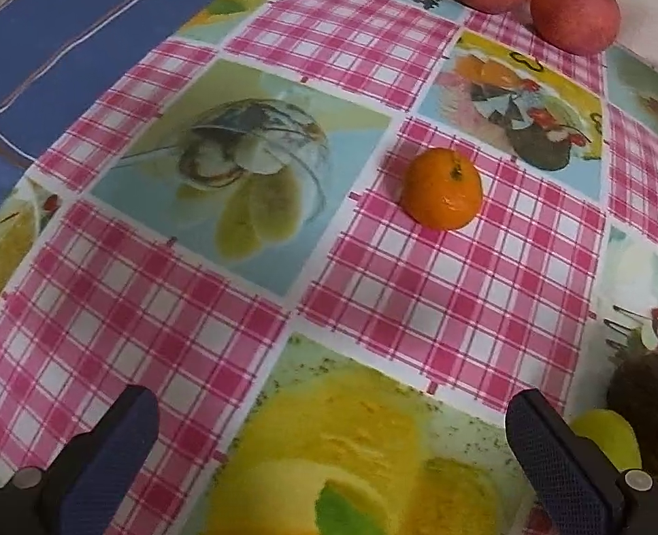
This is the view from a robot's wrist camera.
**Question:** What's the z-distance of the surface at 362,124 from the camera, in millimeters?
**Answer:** 205 mm

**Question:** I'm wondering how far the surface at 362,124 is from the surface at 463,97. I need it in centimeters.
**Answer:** 6.5 cm

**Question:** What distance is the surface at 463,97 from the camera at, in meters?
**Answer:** 0.217 m

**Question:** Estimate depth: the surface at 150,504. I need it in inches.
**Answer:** 4.9 in

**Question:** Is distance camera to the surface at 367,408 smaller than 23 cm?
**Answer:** yes

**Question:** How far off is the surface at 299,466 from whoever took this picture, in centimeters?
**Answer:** 13.7 cm

